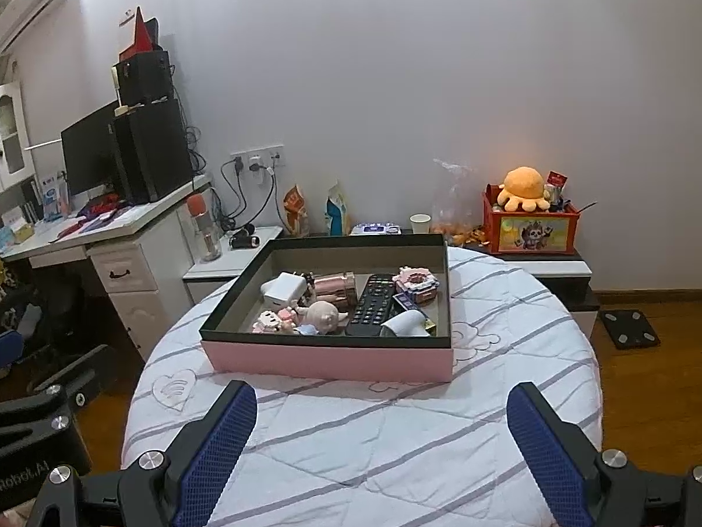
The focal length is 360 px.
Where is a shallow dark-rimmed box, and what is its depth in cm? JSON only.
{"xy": [235, 350], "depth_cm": 37.6}
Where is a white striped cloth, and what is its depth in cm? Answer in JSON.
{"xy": [381, 508], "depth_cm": 24.6}
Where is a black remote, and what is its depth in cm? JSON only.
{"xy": [374, 305], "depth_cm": 45.0}
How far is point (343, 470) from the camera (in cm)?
28.0
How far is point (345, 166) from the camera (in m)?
1.327
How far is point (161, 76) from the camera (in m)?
1.021
